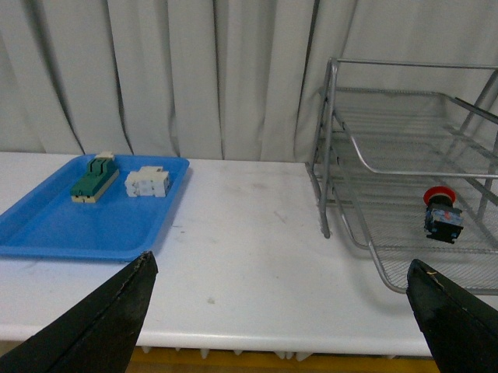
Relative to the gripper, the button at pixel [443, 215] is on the right.
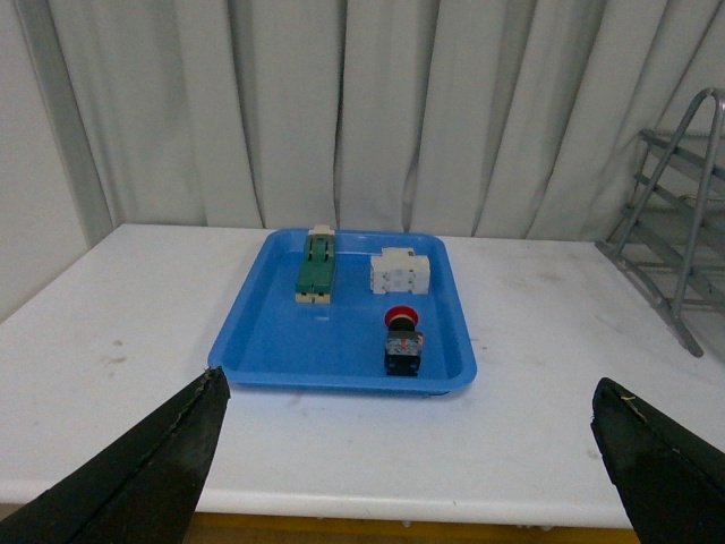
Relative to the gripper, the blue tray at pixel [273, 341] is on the left.
